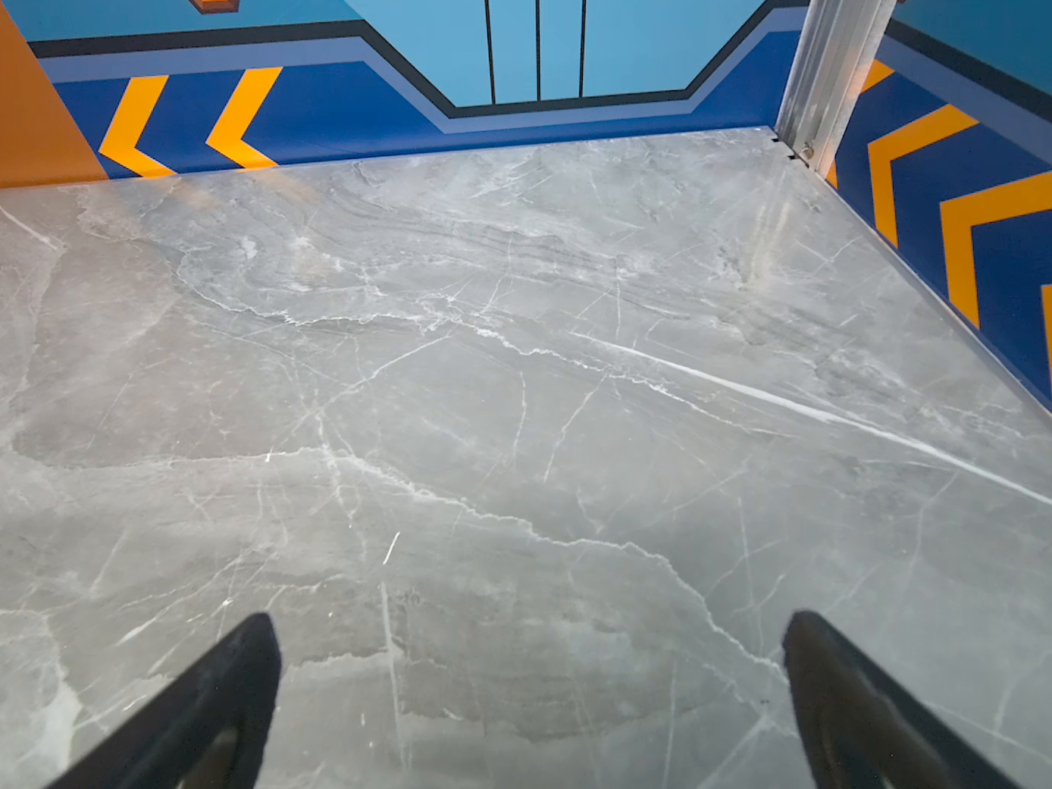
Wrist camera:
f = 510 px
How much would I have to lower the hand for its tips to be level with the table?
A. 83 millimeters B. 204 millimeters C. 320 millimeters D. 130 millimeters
A
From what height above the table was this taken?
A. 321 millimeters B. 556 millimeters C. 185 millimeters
C
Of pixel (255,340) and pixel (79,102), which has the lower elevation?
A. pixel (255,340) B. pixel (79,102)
A
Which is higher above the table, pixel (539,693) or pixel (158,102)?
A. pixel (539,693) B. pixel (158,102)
B
